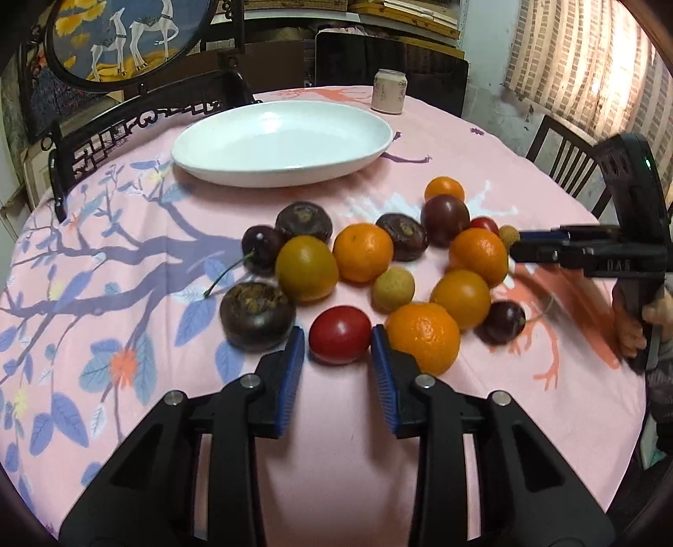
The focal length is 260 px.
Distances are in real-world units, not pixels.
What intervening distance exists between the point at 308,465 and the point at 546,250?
20.2 cm

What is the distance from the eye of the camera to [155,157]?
0.271 m

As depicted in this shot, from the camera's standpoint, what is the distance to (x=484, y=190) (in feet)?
0.877

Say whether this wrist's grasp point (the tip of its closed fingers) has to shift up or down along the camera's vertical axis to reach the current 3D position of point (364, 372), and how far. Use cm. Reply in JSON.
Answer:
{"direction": "down", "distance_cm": 2.0}

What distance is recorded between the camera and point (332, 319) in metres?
0.120

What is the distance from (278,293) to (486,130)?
5.685 ft

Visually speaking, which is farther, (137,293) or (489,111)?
(489,111)

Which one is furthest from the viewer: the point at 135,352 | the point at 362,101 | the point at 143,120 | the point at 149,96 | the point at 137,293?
the point at 362,101

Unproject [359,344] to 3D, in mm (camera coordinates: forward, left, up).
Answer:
(118, -11, -37)

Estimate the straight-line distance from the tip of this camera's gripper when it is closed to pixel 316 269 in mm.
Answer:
35

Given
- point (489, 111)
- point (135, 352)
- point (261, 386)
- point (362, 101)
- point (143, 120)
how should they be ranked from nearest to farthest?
point (261, 386), point (135, 352), point (143, 120), point (362, 101), point (489, 111)

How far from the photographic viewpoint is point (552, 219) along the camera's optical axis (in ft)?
0.822

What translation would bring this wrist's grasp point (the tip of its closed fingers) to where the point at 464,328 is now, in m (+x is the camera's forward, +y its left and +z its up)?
(0.002, -0.074, -0.001)

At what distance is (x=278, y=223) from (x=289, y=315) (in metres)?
0.069

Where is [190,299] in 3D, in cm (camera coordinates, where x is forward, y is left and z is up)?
(13.8, 8.9, -2.0)

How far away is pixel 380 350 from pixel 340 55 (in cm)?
133.3

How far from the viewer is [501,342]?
0.453 ft

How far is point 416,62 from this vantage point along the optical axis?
47.10 inches

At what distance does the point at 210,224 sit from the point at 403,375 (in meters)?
0.176

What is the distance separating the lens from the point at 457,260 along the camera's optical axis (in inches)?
6.15

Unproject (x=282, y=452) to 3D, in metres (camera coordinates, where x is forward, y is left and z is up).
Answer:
(0.095, 0.025, -0.086)

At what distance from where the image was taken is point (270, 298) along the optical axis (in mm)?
127

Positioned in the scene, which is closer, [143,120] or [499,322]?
[499,322]

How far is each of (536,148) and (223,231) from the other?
98.3 cm

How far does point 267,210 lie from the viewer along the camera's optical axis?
0.668ft

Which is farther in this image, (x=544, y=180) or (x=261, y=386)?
(x=544, y=180)

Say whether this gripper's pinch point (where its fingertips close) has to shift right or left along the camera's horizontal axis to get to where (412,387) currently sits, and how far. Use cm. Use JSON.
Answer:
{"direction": "right", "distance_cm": 2.5}
